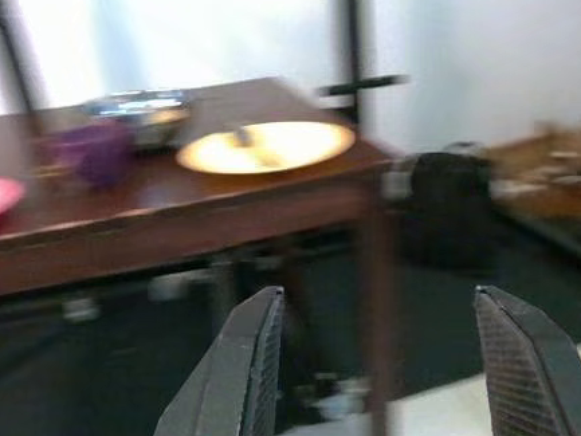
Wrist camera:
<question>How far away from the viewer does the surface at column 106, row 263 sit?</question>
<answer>0.609 m from the camera.</answer>
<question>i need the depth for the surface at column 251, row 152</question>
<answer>Estimated at 0.702 m.</answer>
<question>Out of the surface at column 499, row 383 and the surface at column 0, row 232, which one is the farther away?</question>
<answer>The surface at column 0, row 232, by depth.</answer>
